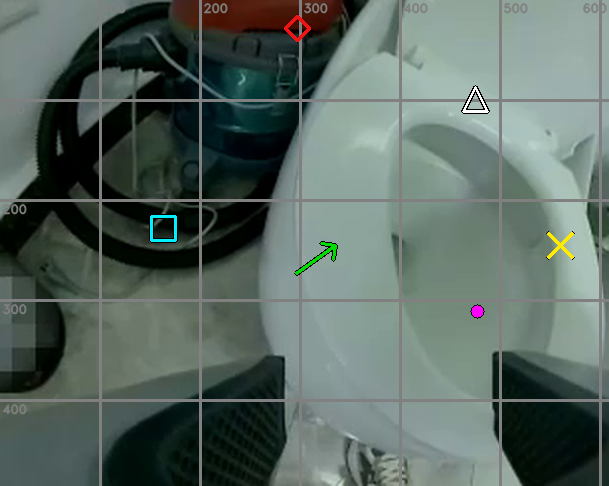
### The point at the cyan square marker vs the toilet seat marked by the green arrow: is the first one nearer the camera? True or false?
False.

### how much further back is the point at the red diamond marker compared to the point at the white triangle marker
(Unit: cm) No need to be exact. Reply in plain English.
About 11 cm.

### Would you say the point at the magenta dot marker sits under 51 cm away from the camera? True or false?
True.

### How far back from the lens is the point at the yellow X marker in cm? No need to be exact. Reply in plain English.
Its depth is about 26 cm.

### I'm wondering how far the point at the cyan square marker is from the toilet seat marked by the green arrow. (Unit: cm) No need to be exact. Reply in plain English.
Estimated: 51 cm.

